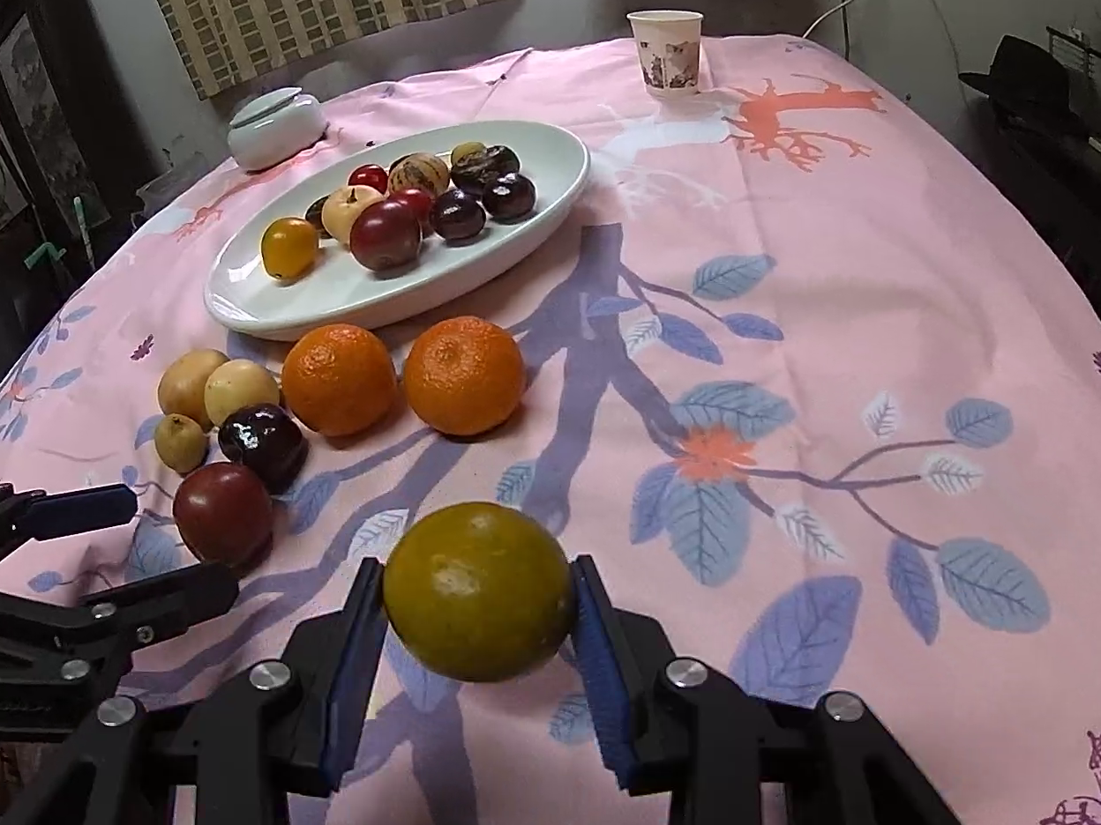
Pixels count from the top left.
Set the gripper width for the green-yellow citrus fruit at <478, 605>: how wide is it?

1.5 inches

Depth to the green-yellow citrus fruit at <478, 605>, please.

3.8 inches

